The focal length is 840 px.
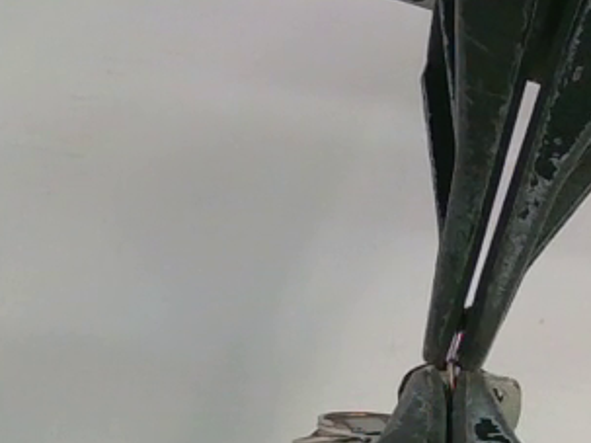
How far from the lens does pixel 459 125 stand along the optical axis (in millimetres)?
154

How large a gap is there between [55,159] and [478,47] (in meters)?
0.393

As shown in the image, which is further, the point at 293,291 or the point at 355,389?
the point at 293,291

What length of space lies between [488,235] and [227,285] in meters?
0.264

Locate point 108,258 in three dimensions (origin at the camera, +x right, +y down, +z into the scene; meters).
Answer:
(-0.088, 0.019, 0.434)

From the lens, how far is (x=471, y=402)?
0.119m

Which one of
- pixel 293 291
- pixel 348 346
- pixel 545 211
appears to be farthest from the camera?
pixel 293 291

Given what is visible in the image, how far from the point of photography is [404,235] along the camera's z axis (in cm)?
43.0

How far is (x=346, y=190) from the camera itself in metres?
0.464

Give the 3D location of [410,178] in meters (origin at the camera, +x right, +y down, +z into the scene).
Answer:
(0.065, -0.024, 0.469)

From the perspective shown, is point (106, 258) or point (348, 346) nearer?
point (348, 346)

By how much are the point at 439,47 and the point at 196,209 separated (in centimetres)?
28.1

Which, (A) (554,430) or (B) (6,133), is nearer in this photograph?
(A) (554,430)

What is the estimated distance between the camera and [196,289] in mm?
412

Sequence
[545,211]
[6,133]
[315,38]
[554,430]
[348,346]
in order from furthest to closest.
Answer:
[315,38] → [6,133] → [348,346] → [554,430] → [545,211]

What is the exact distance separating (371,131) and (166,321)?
7.10 inches

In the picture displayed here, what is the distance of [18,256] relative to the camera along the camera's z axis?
44.2cm

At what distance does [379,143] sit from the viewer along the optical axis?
1.636ft

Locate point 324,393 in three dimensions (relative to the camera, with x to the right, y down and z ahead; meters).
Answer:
(0.013, 0.072, 0.354)

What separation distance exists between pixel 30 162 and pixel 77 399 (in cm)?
18.3

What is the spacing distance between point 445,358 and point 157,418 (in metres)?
0.214

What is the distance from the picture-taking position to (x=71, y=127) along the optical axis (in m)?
0.531

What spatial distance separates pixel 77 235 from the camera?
45.1 centimetres
